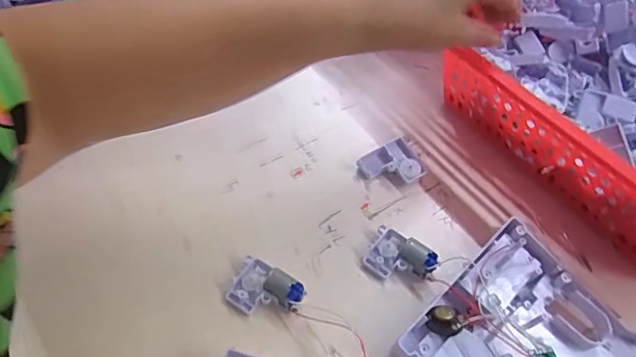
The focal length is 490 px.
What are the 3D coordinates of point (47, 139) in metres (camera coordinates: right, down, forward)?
(-0.154, -0.022, 0.280)

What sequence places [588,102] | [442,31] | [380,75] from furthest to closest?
1. [380,75]
2. [588,102]
3. [442,31]

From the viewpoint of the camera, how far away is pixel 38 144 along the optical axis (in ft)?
0.911

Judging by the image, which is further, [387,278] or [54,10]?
[387,278]

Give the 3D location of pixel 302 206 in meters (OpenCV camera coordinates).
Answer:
(-0.013, 0.023, 0.400)

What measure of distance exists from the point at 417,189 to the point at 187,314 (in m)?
0.207

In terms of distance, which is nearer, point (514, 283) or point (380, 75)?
point (514, 283)

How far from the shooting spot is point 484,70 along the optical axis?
373 millimetres

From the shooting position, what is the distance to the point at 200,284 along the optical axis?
1.150 ft

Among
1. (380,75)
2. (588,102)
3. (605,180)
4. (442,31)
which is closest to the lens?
(442,31)

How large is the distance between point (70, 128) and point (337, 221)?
202mm

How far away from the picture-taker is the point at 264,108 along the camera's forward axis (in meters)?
0.456

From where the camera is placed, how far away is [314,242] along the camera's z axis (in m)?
0.379

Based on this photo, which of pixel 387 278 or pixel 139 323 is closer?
pixel 139 323

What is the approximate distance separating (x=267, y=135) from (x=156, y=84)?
0.168 meters

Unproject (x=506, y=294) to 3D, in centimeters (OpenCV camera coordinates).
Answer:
(13.0, 8.0, 34.0)

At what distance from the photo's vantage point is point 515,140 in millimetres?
414

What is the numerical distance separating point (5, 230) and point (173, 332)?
12.3 cm

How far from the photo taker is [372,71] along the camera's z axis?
0.507m

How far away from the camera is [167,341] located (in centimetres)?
32.5

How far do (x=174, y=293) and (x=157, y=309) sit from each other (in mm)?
15

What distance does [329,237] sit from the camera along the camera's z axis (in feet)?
1.260

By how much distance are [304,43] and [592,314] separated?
26.6 centimetres
